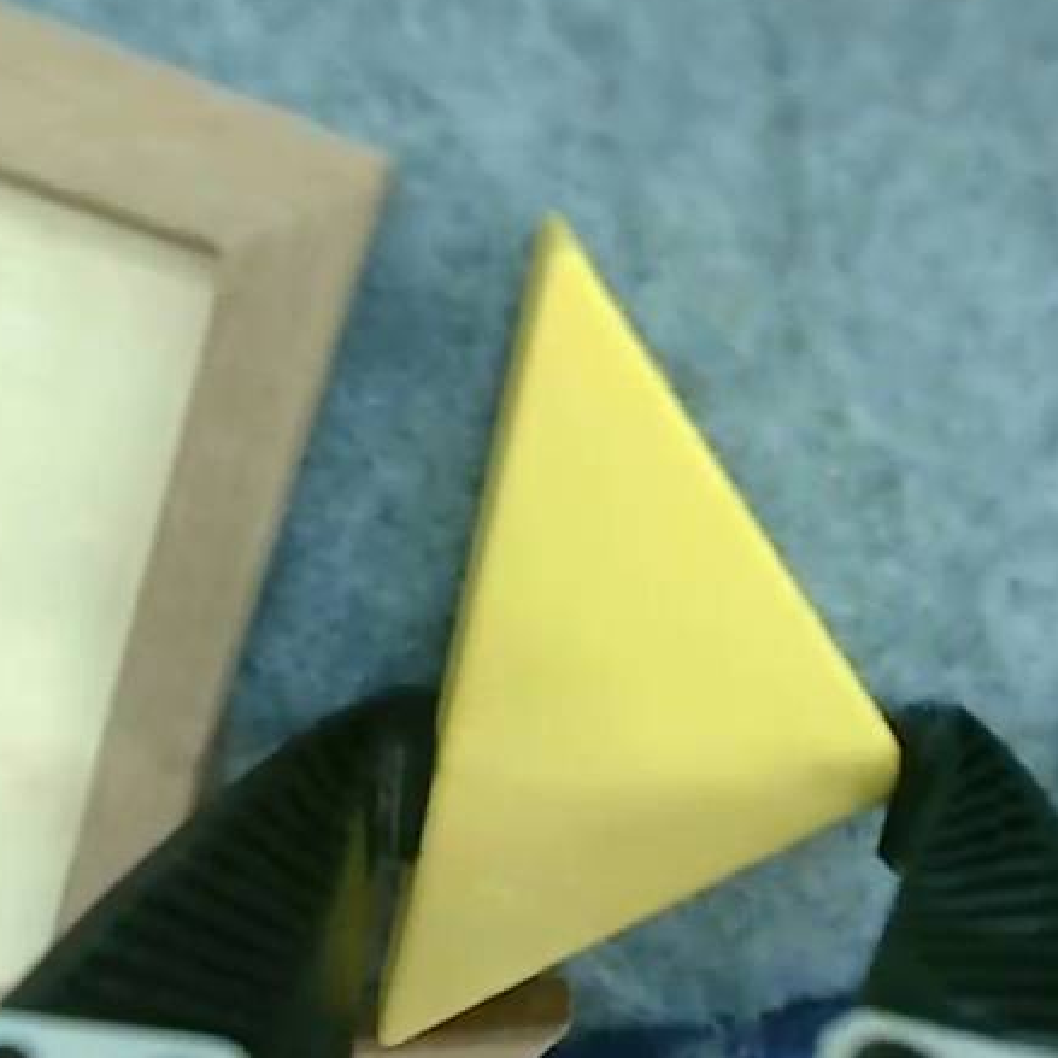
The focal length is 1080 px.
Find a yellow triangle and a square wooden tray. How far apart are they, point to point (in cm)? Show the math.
Yellow triangle: pixel (656, 719), depth ≈ 10.3 cm
Square wooden tray: pixel (46, 273), depth ≈ 9.2 cm
Difference in the image plane ≈ 6.6 cm
Depth difference = 10.3 - 9.2 = 1.1 cm
Distance = sqrt(difference in the image plane^2 + depth difference^2) = sqrt(6.6^2 + 1.1^2) = 6.7 cm
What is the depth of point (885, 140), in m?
0.087
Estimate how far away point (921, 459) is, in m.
0.100
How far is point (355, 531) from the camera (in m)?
0.107
